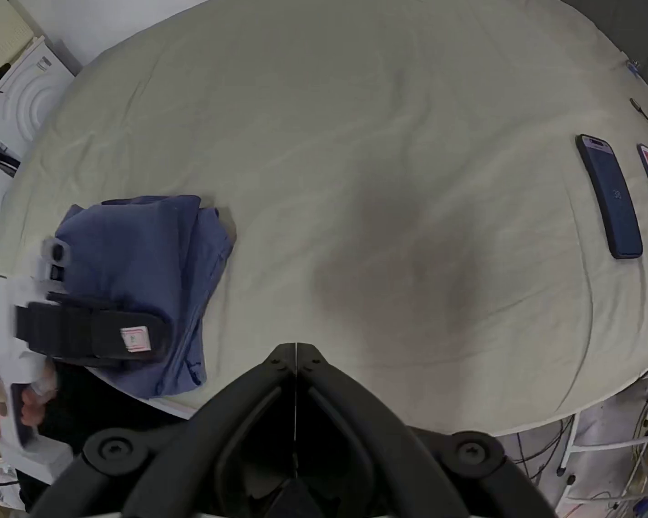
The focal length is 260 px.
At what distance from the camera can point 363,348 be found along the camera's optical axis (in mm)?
176

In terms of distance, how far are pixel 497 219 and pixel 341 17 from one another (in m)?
0.408

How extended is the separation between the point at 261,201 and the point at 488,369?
0.757ft

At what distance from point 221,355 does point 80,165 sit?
442 mm

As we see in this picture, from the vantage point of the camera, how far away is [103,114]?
1.125 ft

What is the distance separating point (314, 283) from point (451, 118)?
21.1cm

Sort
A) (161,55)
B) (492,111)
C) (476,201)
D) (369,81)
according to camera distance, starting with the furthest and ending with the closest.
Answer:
1. (161,55)
2. (369,81)
3. (492,111)
4. (476,201)

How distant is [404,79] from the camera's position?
239mm

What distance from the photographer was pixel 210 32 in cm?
37.2

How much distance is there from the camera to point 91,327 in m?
0.125

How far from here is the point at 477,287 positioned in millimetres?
175

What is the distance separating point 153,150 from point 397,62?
0.334 meters

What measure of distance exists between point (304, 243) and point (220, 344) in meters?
0.106

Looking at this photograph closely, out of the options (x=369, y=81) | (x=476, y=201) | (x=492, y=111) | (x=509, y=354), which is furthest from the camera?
(x=369, y=81)

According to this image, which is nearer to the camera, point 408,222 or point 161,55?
point 408,222

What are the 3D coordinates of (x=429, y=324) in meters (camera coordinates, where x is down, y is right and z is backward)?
(0.047, 0.076, -0.174)

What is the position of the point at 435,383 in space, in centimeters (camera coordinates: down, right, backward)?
(8.9, 7.9, -16.2)

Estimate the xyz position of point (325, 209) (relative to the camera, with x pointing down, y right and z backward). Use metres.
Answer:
(-0.040, 0.001, -0.209)

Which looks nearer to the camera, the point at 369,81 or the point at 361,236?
the point at 361,236

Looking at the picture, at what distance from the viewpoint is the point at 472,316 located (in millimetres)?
170

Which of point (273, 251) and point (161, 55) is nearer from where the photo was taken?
point (273, 251)

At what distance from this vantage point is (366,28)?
0.282m

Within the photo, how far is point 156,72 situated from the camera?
348mm
